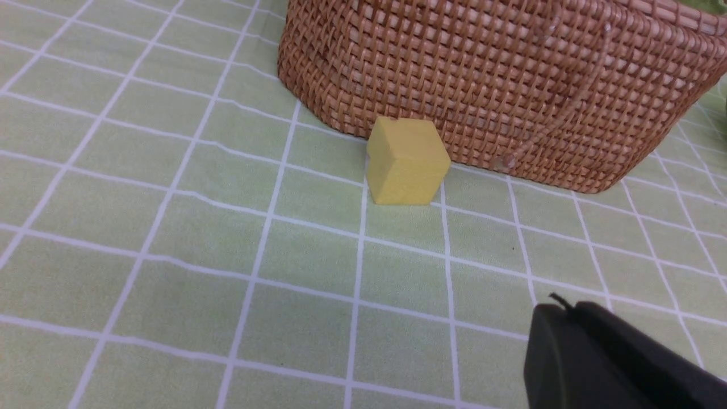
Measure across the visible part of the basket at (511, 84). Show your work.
True size ≈ 23.1 cm
Edges: (297, 96), (700, 96)
Apparent size = 700 − 297 = 403 px
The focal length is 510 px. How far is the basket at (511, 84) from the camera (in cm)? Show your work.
Depth = focal length × true size / apparent size = 510 × 23.1 / 403 = 29.2 cm
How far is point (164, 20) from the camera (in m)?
0.330
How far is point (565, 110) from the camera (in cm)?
28.6
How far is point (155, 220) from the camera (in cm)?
22.0
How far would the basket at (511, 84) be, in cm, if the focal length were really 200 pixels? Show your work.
Depth = focal length × true size / apparent size = 200 × 23.1 / 403 = 11.5 cm
